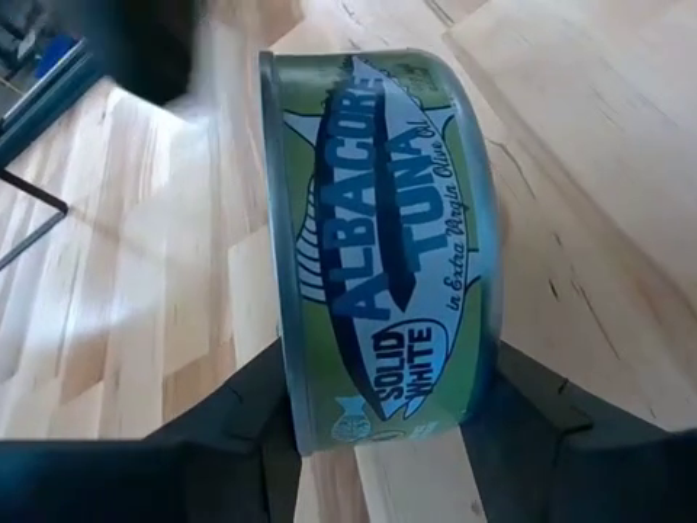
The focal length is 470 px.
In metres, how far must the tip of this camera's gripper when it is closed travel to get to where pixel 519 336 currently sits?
0.05

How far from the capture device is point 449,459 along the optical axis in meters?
0.13

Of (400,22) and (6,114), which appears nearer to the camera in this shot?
(400,22)

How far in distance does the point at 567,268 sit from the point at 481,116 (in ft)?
0.23

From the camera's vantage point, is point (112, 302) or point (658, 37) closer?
point (658, 37)

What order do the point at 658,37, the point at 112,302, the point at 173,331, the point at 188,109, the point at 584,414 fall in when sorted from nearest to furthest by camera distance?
the point at 584,414 → the point at 658,37 → the point at 173,331 → the point at 112,302 → the point at 188,109

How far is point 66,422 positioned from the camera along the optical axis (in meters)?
0.24

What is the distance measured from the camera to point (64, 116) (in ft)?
1.63

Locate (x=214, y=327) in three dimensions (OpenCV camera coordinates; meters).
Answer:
(-0.059, 0.029, 0.206)

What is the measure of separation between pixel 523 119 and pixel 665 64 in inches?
1.69

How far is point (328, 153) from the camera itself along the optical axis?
0.219 ft

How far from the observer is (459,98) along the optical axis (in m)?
0.07

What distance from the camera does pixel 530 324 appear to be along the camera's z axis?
0.13m

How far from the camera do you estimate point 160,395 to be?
20.4 centimetres

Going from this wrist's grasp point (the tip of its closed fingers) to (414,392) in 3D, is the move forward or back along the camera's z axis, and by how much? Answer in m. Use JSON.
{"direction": "back", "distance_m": 0.036}

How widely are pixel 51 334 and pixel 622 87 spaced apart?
12.67 inches

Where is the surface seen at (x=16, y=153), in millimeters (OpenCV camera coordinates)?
(-380, -124, 528)

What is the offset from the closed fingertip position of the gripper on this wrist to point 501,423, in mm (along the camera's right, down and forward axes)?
(16, 6, -34)

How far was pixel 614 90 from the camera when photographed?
0.495 ft

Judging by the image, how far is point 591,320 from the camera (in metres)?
0.12

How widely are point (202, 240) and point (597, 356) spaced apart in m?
0.19

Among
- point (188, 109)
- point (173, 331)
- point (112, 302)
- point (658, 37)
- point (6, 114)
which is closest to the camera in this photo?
point (658, 37)

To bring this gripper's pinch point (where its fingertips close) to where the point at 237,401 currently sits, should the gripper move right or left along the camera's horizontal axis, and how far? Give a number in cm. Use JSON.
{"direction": "left", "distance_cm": 2.4}

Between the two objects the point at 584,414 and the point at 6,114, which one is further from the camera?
the point at 6,114

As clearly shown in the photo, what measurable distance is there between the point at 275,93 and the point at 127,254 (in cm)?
24.5

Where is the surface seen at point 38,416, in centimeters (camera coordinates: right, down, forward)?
(-17.1, 8.5, 25.4)

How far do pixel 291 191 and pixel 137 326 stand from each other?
20.7 centimetres
